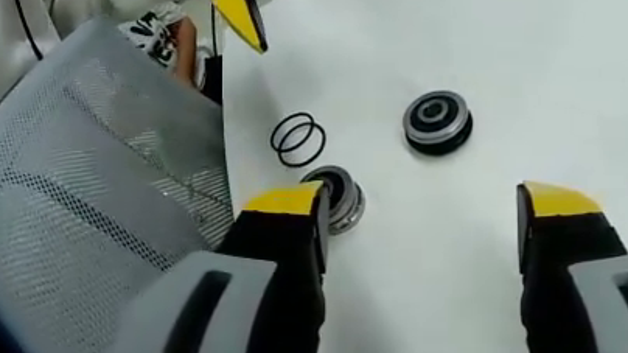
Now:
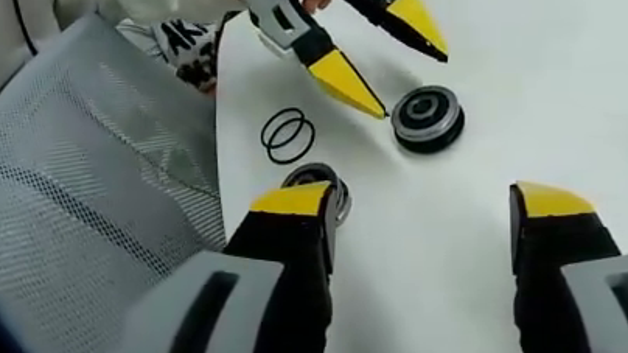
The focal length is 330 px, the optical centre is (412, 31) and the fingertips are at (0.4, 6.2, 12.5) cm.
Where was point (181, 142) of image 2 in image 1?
[186, 145]
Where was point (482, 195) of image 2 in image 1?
[487, 197]
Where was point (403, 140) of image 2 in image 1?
[414, 143]
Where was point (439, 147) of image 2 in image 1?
[449, 150]
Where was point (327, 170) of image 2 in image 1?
[341, 173]
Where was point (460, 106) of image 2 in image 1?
[469, 110]
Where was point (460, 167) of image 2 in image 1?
[469, 169]
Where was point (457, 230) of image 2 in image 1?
[463, 233]
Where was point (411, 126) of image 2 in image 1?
[422, 129]
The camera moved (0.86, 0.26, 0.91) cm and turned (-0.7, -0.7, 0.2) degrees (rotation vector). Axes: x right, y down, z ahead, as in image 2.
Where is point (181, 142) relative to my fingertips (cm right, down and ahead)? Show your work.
In image 1: (186, 145)
Lens distortion: too large to triangulate
Depth by eye ≈ 24.3 cm
Right of the camera ≈ -21.9 cm
Down from the camera ≈ 10.5 cm
Offset = (right, down, depth) - fingertips = (-21.9, 10.5, 24.3) - (0.4, 6.2, 12.5) = (-22.3, 4.3, 11.8) cm
Is that point where the fingertips would close? no
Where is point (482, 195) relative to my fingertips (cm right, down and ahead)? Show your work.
In image 1: (487, 197)
Lens distortion: too large to triangulate
Depth by eye ≈ 15.1 cm
Right of the camera ≈ 3.6 cm
Down from the camera ≈ 8.3 cm
Offset = (right, down, depth) - fingertips = (3.6, 8.3, 15.1) - (0.4, 6.2, 12.5) = (3.2, 2.1, 2.6) cm
Is that point where the fingertips would close? no
